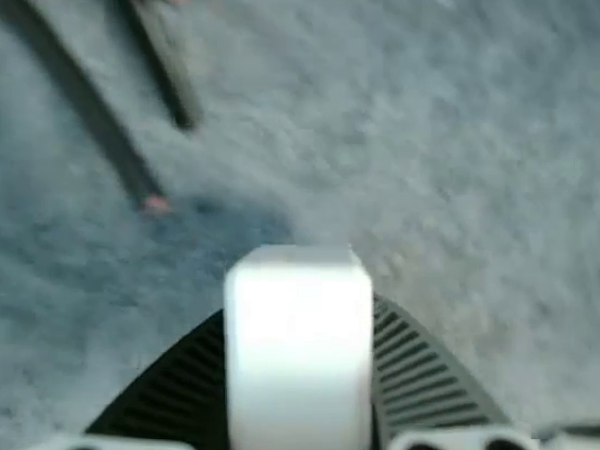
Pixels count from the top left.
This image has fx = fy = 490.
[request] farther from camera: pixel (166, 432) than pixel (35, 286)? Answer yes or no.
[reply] No.
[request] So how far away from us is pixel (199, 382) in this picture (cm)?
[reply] 9.5
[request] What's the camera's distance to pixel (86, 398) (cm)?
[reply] 15.2
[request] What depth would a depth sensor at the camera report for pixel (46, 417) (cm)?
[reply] 15.4
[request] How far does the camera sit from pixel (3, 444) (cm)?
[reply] 15.8
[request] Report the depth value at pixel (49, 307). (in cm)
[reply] 13.9
